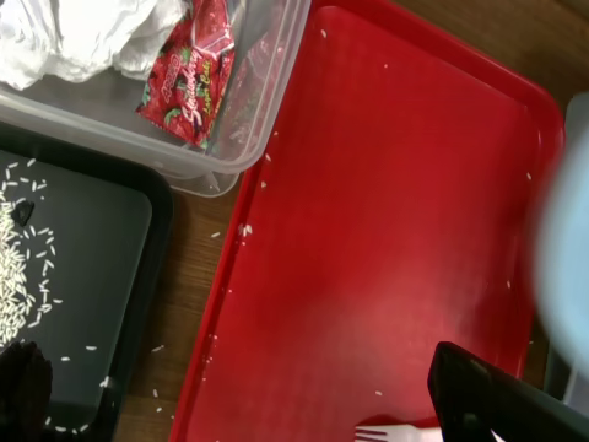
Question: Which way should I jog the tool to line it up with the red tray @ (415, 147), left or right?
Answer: right

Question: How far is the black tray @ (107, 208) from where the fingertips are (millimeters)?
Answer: 199 millimeters

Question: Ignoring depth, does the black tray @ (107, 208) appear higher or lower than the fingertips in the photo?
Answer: higher

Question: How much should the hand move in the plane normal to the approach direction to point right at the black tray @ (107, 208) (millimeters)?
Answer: 90 millimeters to the left; 37 millimeters down

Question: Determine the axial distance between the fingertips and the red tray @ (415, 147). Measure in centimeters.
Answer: 26.9 centimeters

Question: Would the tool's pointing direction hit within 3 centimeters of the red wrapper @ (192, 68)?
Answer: no

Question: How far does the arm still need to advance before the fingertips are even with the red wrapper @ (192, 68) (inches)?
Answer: 8.7 inches

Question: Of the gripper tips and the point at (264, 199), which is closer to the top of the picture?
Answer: the point at (264, 199)

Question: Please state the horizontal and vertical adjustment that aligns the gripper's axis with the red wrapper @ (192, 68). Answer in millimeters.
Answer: 33 millimeters to the left; 47 millimeters up

